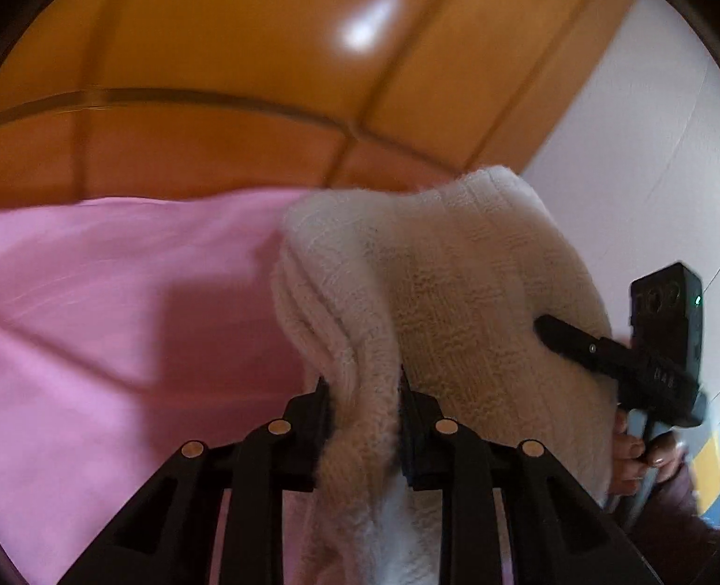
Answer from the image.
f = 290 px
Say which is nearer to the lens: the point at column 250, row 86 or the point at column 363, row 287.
It looks like the point at column 363, row 287 is nearer.

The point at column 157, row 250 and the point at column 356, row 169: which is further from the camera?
The point at column 356, row 169 is more distant.

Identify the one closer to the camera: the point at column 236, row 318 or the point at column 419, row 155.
The point at column 236, row 318 is nearer.

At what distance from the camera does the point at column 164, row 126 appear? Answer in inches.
8.7 inches or so.

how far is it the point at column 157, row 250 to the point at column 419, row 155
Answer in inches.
Looks like 19.5 inches.

